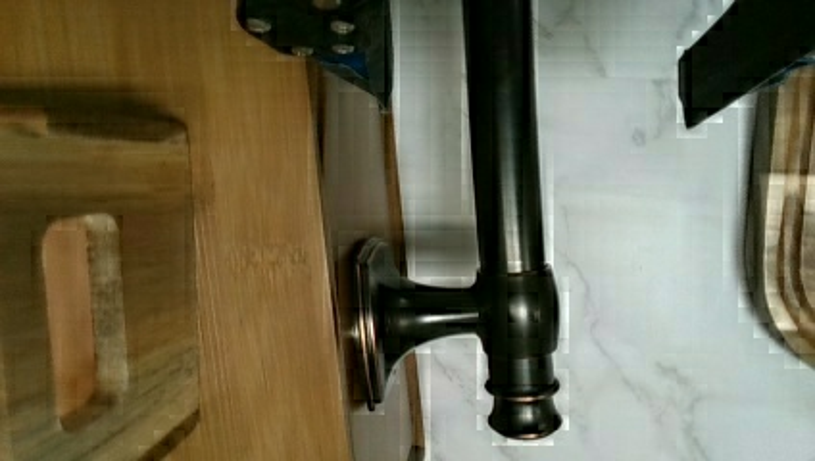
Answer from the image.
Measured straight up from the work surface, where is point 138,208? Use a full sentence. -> Relative to the work surface, the height of point 138,208 is 14.9 centimetres.
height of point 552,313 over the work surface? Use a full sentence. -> Relative to the work surface, the height of point 552,313 is 8.1 centimetres.
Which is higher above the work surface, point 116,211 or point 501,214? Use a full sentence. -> The one that's higher is point 116,211.
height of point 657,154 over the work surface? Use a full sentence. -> Point 657,154 is 0.0 centimetres above the work surface.
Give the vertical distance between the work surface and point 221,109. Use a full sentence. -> Point 221,109 is 12.7 centimetres above the work surface.
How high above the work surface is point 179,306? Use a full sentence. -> Measured up from the work surface, point 179,306 is at 13.5 centimetres.
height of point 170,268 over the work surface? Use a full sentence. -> Measured up from the work surface, point 170,268 is at 13.9 centimetres.
